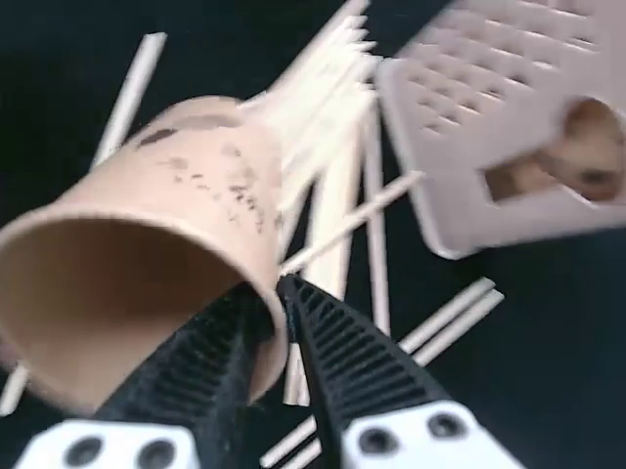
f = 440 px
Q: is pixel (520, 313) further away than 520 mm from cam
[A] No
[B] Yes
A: [A] No
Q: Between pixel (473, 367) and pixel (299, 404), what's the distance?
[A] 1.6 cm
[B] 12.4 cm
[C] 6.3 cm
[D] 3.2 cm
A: [B] 12.4 cm
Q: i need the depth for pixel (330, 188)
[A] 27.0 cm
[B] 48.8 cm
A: [A] 27.0 cm
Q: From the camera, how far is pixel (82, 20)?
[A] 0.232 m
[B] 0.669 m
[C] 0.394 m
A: [A] 0.232 m
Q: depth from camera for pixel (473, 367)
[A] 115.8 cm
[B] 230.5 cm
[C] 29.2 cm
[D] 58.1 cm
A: [C] 29.2 cm
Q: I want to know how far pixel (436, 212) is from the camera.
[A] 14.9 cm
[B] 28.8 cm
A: [B] 28.8 cm
